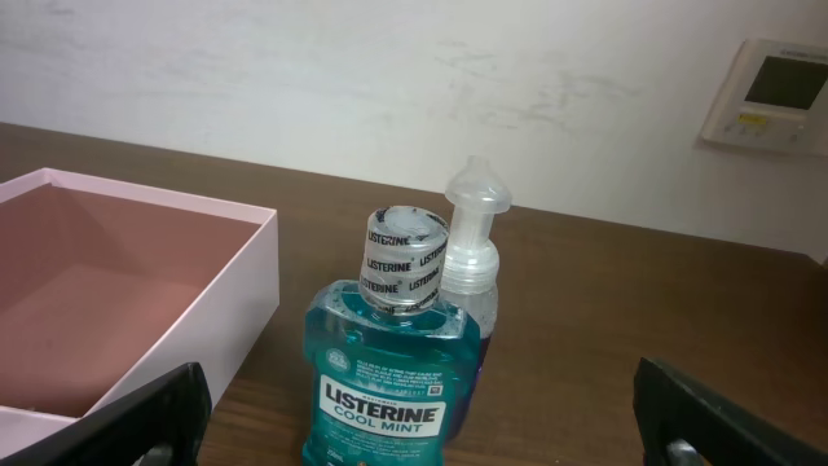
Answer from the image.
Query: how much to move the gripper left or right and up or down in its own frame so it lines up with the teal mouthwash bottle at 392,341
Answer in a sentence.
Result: Go 1 centimetre to the left and 3 centimetres down.
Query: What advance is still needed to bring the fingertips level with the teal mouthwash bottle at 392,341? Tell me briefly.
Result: About 6 centimetres.
